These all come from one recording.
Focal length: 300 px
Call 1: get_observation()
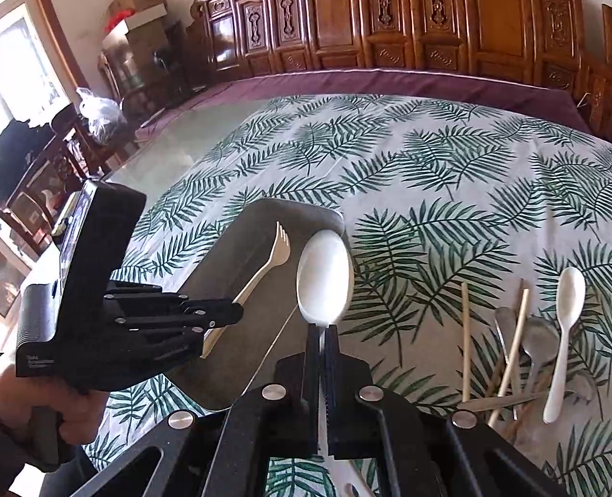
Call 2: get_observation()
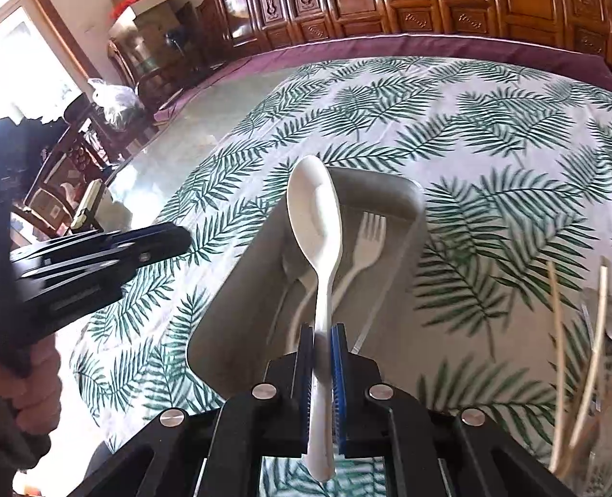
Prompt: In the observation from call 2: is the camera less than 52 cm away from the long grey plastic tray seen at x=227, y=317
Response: yes

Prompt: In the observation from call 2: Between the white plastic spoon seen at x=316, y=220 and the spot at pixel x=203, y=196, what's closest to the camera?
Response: the white plastic spoon seen at x=316, y=220

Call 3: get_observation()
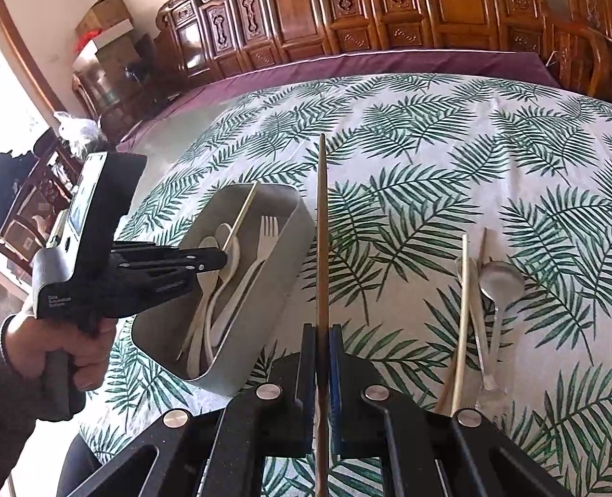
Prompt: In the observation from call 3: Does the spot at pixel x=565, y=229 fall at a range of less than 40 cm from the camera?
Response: yes

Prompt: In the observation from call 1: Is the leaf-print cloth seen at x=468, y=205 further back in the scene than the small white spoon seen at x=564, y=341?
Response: yes

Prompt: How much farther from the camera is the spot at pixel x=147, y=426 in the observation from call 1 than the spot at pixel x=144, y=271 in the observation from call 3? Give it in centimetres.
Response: 4.7 cm

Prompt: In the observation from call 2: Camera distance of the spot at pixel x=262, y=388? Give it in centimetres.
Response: about 7.9 cm

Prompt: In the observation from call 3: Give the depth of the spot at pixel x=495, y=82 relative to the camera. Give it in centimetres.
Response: about 41.4 cm

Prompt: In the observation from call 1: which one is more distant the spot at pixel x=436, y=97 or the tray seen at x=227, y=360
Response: the spot at pixel x=436, y=97

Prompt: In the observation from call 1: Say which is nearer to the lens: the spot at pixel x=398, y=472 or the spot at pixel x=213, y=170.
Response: the spot at pixel x=398, y=472

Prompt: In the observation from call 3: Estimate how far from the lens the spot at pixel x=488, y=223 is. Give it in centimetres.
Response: about 25.3 cm

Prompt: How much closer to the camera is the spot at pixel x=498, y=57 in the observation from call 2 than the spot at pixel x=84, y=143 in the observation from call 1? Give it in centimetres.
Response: 72.5 cm

